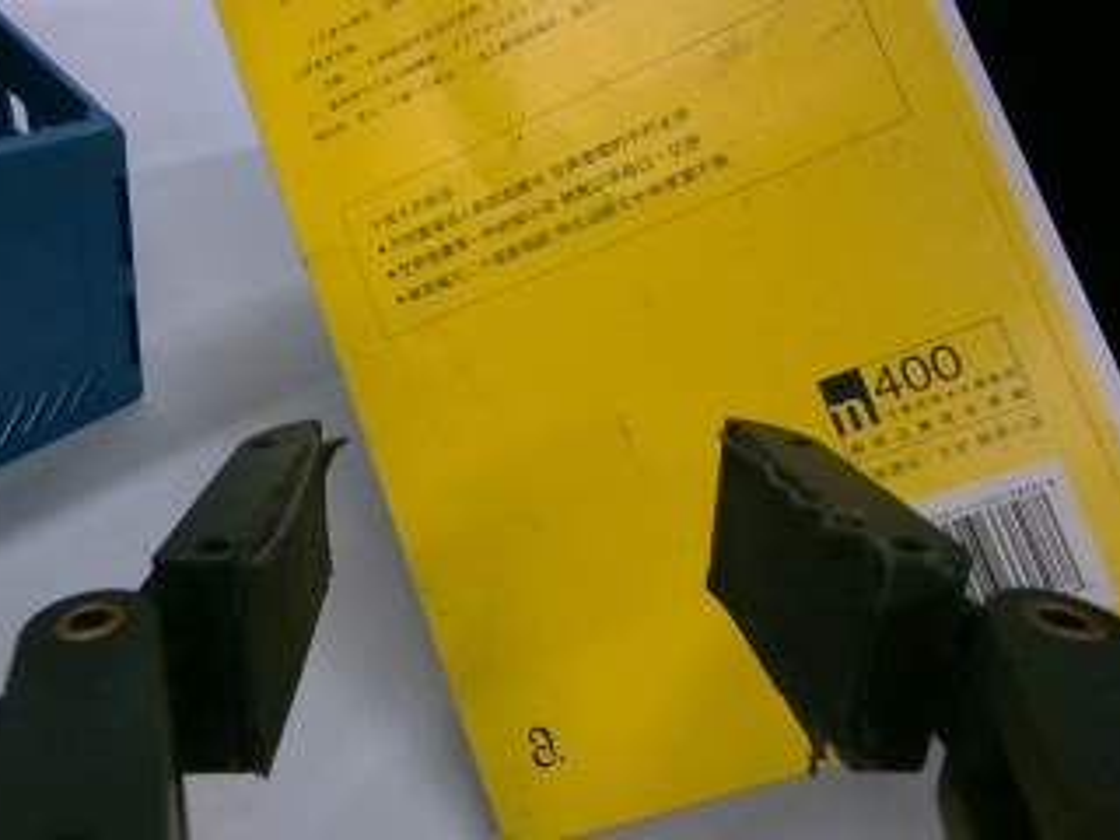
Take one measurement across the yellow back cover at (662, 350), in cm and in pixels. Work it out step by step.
Physical span ≈ 15.1 cm
Endpoints: (368, 452), (1047, 218)
Span in the image = √((1047 − 368)² + (452 − 218)²) = 718 px
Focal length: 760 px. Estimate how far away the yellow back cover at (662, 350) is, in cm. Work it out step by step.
Depth = focal length × physical span ÷ span in the image = 760 × 15.1 ÷ 718 = 16.0 cm
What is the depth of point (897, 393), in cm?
15.6
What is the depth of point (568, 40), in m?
0.174
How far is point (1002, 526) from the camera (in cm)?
15.1
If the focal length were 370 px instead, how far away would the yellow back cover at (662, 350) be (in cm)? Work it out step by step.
Depth = focal length × physical span ÷ span in the image = 370 × 15.1 ÷ 718 = 7.8 cm
